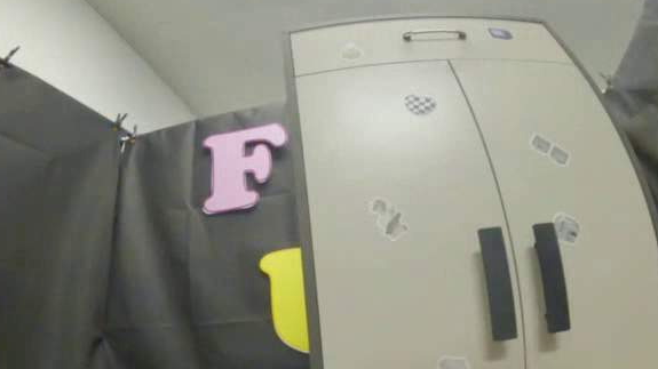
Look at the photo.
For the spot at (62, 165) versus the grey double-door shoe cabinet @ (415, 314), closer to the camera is the grey double-door shoe cabinet @ (415, 314).
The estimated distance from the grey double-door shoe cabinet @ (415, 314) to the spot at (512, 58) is 533 millimeters.
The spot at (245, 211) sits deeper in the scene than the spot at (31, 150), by 340 millimeters.
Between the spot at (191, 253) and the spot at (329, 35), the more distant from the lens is the spot at (191, 253).
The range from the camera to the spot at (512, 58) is 578 millimeters.
